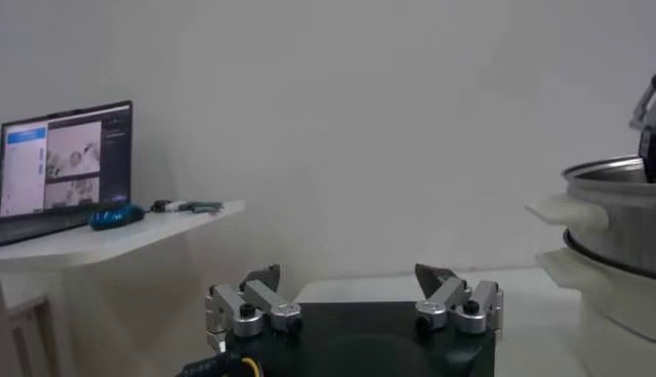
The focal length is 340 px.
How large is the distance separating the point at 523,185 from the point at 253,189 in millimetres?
580

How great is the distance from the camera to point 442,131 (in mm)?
688

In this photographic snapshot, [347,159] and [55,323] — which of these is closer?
[347,159]

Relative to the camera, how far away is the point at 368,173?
2.404ft

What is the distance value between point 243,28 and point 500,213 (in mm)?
691

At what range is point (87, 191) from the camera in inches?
29.26

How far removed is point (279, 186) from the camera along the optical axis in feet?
2.570

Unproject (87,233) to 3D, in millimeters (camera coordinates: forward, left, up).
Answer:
(512, 374, -63)

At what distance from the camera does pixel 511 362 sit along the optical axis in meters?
0.403

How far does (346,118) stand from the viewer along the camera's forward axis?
2.399 feet

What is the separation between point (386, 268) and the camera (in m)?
0.743

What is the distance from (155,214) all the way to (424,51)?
2.025 ft

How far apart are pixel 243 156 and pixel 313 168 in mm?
174

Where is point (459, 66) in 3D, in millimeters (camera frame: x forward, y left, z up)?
(667, -256, 250)

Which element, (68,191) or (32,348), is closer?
(68,191)

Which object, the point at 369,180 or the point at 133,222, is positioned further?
the point at 369,180

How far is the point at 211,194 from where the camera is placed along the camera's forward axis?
82.5cm

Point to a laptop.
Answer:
(67,164)
